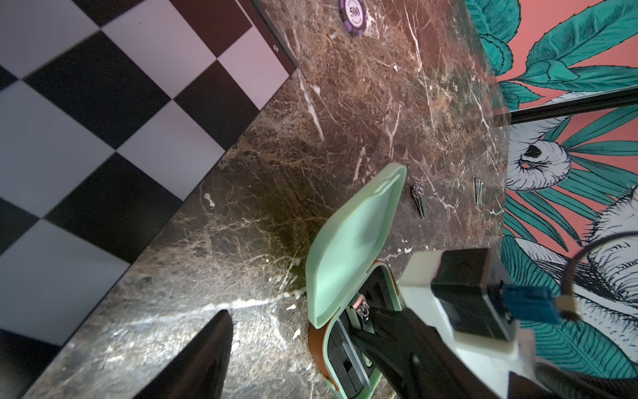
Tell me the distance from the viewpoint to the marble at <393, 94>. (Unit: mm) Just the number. 275
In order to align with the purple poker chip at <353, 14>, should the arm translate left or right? right
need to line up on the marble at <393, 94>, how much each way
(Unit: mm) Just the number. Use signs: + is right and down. (+99, -65)
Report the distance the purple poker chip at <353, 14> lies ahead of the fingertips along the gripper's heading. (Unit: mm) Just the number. 211
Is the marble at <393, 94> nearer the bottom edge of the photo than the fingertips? no
